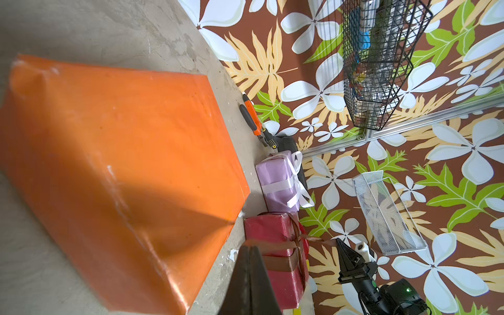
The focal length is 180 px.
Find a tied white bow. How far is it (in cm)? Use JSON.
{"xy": [293, 182], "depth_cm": 46.2}
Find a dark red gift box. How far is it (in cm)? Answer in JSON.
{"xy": [272, 226], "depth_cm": 31.0}
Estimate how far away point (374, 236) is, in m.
0.668
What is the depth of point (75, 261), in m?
0.110
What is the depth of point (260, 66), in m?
0.495
